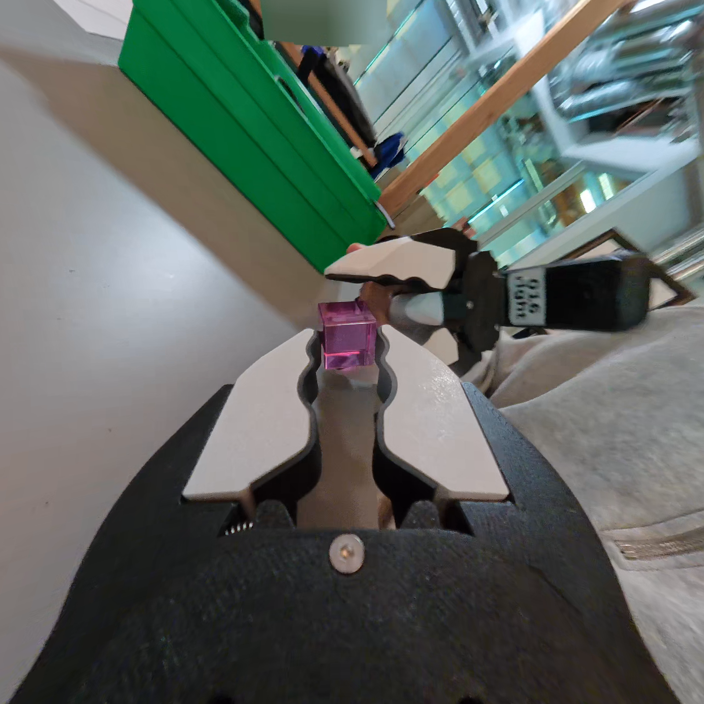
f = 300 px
Pixel 286,86 vs pixel 628,593: is the first one nearer the camera? Reply YES or NO. Answer: NO
Is pixel 482,501 less than 3 centimetres out from the lens? Reply YES or NO. Answer: NO
does pixel 34,637 exceed 4.3 centimetres in distance from the camera
Reply YES or NO. Answer: YES
Between pixel 440,304 and pixel 439,598, what's closest to the camera? Reply in plain English. Answer: Pixel 440,304 and pixel 439,598 differ in depth, and the closer of them is pixel 439,598.
Where along the depth axis is pixel 300,222, counting from the camera? Reply in plain English. Answer: Looking through the camera, pixel 300,222 is about 33.5 centimetres away.
Please give distance of pixel 300,222 from pixel 439,598. Reply in plain English. Answer: The vector from pixel 300,222 to pixel 439,598 has a length of 35.1 centimetres.
If you stretched a string from pixel 286,86 straight to pixel 440,304, how long would it be? Reply in plain English. Answer: Taking depth into account, pixel 286,86 and pixel 440,304 are 39.6 centimetres apart.
In three-dimensional space, how far apart are pixel 34,637 and pixel 628,593? Reply in plain English. Answer: From pixel 34,637 to pixel 628,593 it is 24.4 centimetres.
